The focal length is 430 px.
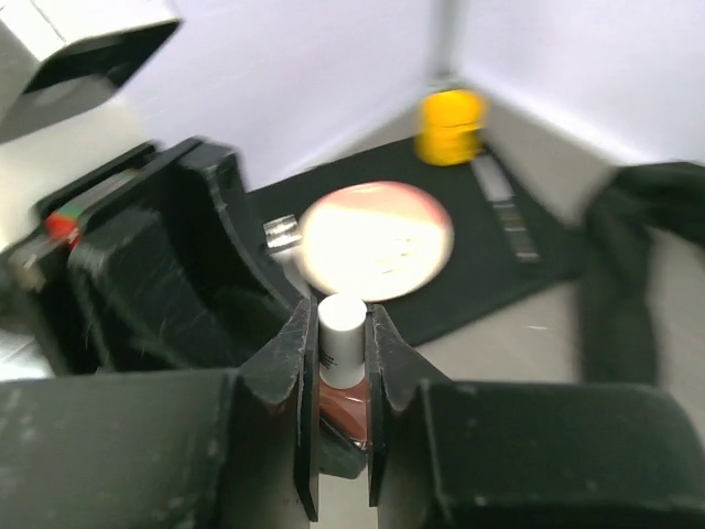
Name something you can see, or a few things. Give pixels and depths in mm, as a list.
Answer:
- white cap [342, 320]: 129 mm

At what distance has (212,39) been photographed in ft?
1.822

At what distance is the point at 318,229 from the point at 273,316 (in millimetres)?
475

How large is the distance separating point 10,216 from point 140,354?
48mm

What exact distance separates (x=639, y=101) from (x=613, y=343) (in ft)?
1.279

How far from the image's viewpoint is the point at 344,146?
76.2 cm

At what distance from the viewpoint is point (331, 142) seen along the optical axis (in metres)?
0.773

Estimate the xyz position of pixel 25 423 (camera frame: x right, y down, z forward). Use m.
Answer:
(-0.024, 0.012, 0.032)

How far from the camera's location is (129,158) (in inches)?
5.34

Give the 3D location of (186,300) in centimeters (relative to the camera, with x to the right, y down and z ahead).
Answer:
(-5.1, 1.1, 13.0)

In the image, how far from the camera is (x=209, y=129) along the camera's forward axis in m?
0.634

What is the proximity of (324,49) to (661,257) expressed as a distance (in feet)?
1.880

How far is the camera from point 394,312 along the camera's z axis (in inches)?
21.88

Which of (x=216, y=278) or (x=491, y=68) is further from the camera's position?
(x=491, y=68)

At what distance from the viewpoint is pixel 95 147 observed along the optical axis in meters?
0.127

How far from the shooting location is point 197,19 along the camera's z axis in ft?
1.738

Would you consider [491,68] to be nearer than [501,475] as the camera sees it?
No

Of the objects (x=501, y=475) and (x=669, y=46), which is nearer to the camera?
(x=501, y=475)
